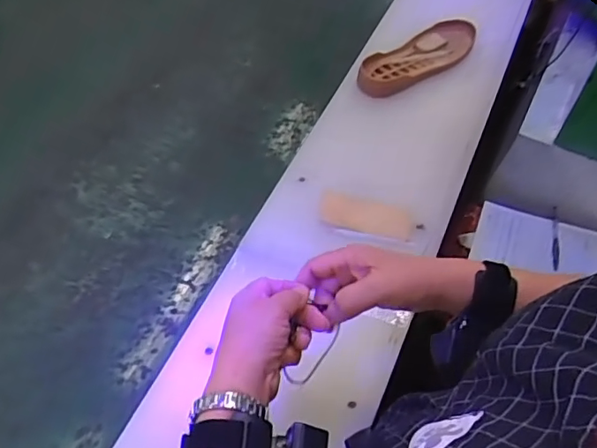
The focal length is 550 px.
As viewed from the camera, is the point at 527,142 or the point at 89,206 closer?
the point at 89,206

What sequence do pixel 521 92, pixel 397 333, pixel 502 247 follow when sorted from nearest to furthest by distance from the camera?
pixel 397 333
pixel 502 247
pixel 521 92

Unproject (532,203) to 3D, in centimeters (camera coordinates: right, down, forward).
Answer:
(45.5, -4.0, 108.1)

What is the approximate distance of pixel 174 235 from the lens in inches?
32.18

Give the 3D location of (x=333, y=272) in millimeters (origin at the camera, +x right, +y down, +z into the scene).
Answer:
(31, 43, 495)

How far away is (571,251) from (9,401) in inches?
37.36

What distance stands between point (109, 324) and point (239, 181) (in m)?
0.297

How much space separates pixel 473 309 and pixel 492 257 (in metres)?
0.623

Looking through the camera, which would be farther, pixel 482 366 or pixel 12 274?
pixel 12 274

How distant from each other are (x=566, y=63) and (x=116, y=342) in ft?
3.256

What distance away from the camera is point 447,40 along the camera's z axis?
0.984m

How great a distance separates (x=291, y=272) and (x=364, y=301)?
0.982 ft

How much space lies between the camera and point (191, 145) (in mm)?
915

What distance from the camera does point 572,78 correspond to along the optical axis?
3.618 ft

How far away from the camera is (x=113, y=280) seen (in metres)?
0.775

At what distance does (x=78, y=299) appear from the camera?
0.761 m

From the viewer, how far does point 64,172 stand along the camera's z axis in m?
0.907

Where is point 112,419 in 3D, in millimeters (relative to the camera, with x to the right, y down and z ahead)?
(-220, 231, 656)

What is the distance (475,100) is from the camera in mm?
960

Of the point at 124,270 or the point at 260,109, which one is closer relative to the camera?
the point at 124,270

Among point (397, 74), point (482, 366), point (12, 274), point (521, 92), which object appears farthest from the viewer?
point (521, 92)

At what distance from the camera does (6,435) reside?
25.43 inches

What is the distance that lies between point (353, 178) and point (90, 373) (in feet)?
1.507
